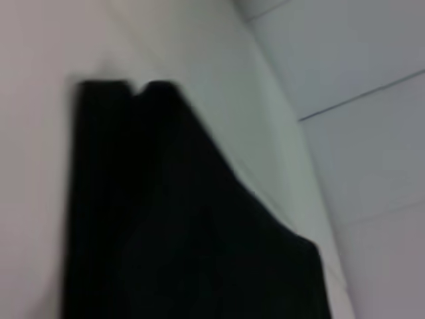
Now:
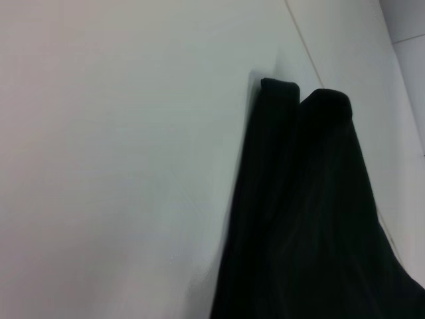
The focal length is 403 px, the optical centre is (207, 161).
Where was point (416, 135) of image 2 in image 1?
[286, 103]
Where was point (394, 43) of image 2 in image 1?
[249, 20]
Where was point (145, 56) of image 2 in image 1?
out of view
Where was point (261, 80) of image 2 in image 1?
[83, 84]
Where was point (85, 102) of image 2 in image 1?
out of view
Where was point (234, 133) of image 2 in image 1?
[54, 145]
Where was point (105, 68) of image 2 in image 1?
out of view
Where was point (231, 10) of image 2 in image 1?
[26, 18]
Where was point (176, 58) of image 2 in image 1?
out of view
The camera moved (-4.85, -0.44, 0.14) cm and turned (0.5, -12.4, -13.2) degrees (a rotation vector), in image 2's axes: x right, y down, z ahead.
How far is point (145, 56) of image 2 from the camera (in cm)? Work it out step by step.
Same point in image 1: out of view, so can't triangulate
Depth by eye ~ 18.7 cm
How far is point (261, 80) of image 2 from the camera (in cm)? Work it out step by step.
Same point in image 1: (83, 84)
Lens distortion: small
With the camera's turn undone = (83, 84) rotated by (-0.5, 12.4, 13.2) degrees = (193, 75)
Shift in x = 193 - 261 = -68 px
Pixels from centre = 193 - 207 = -14 px
Depth = (focal length * move right - pixels from centre * move ahead) / shift = (403 * (-4.85) - (-14) * 0.14) / (-68) = (-1954.55 - (-1.96)) / (-68) = -1952.59 / (-68) = 28.7 cm
